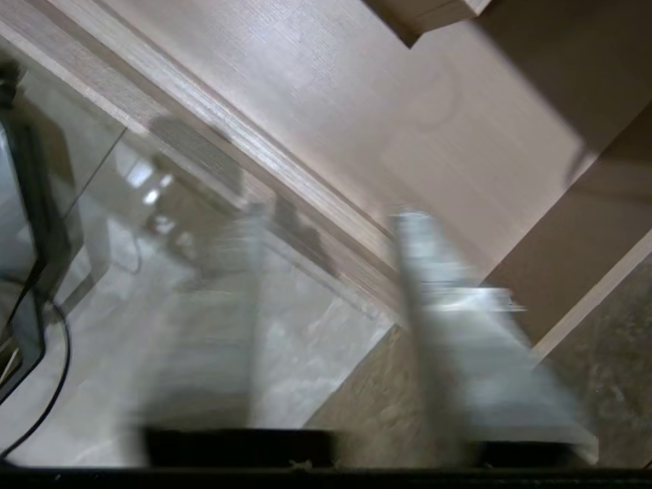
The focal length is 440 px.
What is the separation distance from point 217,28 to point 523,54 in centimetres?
29.6

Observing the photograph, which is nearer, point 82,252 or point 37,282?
point 37,282

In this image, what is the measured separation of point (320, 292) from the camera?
0.77 meters

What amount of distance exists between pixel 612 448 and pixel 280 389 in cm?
53.5

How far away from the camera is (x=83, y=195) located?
63.9cm

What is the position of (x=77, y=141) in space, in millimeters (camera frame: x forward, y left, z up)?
(616, 366, 151)

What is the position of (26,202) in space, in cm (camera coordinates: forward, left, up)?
(41.7, 30.1, 4.2)

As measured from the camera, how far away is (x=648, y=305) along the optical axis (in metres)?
0.50

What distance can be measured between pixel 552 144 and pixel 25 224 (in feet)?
1.82

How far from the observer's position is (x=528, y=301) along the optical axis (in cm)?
46.6

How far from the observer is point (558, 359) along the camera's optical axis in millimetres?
544

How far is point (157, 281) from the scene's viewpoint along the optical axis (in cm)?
70.6

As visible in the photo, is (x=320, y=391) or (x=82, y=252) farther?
(x=320, y=391)

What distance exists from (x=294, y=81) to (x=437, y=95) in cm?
14.2

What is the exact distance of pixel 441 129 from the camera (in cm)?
45.6

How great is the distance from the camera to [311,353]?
2.686 ft

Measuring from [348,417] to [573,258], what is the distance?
512mm

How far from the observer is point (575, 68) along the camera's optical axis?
1.514ft

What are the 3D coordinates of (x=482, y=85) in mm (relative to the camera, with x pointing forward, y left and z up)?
(449, -154, 158)

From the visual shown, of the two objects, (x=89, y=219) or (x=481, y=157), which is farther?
(x=89, y=219)

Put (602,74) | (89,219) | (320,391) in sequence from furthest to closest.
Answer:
(320,391), (89,219), (602,74)

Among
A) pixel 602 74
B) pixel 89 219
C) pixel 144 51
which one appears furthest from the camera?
pixel 89 219

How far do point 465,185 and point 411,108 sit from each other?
10.3 centimetres
